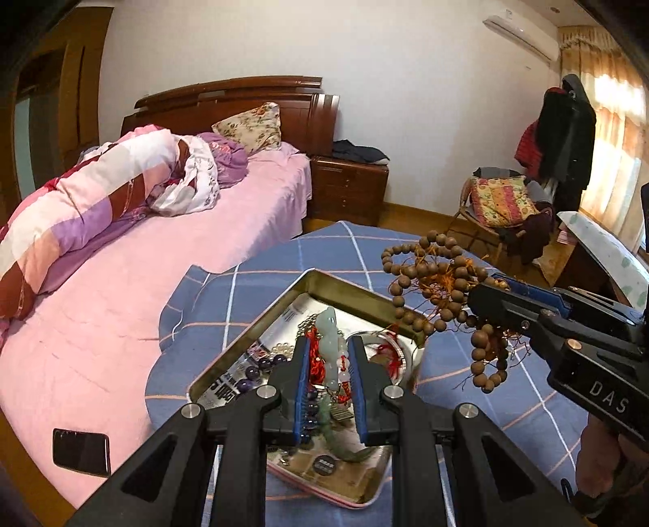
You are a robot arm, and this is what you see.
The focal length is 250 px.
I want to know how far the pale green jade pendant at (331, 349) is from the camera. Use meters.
0.117 m

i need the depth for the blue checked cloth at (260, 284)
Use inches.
12.0 in

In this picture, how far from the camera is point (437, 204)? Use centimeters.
203.4 cm

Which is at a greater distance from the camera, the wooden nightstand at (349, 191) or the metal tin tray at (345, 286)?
the wooden nightstand

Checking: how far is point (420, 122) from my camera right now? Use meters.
1.601 m

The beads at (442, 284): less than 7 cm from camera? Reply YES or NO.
NO

